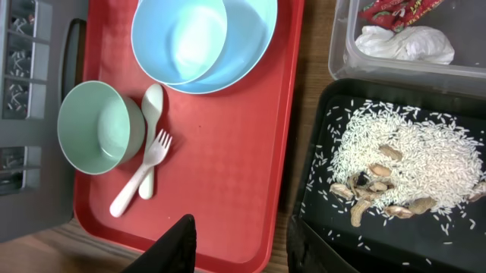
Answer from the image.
### Is the tool tip left of the red snack wrapper? Write 1 for yes and 0 for no.
1

### Relative to the gripper, how far over to the left or right is the white fork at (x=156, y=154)? Use mm. Roughly is fine.
left: 114

### In this picture, how far from the camera is the red snack wrapper? Use mm. Roughly is fine. Just the number.
231

### Does pointing the jaws straight at the red snack wrapper require an upward or a downward shift in the gripper camera image?
up

